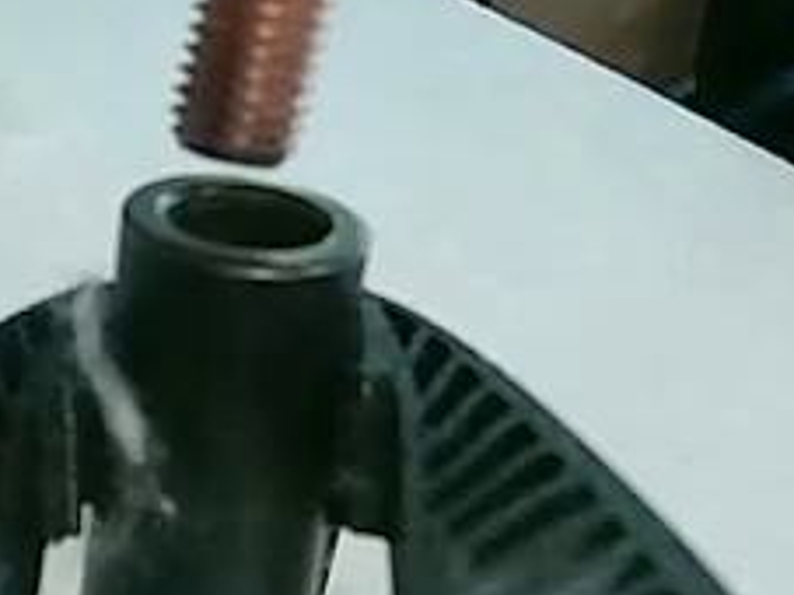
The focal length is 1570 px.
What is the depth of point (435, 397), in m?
0.123
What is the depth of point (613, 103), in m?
0.532
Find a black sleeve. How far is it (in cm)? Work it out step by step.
Position in the image: (229, 428)
Opposite edges: (83, 419), (350, 449)
Size in pixels = sqrt((350 - 83)^2 + (449 - 419)^2) = 269 px
Real size: about 2.2 cm
Distance = focal length * real size / size in pixels = 1570 * 2.2 / 269 = 12.8 cm
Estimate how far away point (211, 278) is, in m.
0.124
